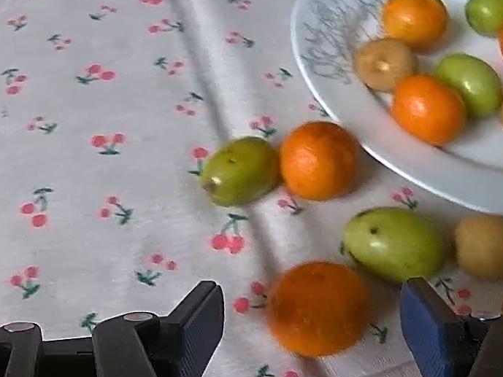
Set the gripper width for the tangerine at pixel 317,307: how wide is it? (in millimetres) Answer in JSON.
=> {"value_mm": 34}
